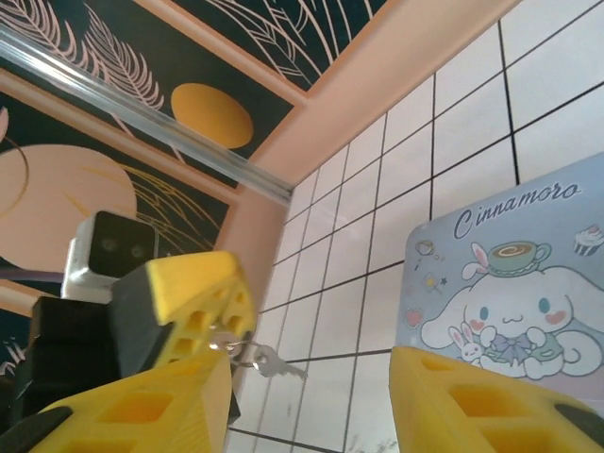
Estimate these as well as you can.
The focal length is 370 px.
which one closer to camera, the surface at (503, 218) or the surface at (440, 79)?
the surface at (503, 218)
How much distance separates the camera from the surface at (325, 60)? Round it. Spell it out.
sixty-one centimetres
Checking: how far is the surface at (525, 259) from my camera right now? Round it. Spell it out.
twenty-one centimetres
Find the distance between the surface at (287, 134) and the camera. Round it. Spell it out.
seventy-seven centimetres
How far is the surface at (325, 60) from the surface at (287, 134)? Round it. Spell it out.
nineteen centimetres
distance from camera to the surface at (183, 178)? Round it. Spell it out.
eighty-one centimetres
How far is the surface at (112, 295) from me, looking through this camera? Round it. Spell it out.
eighteen centimetres
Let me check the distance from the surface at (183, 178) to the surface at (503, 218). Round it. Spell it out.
seventy centimetres
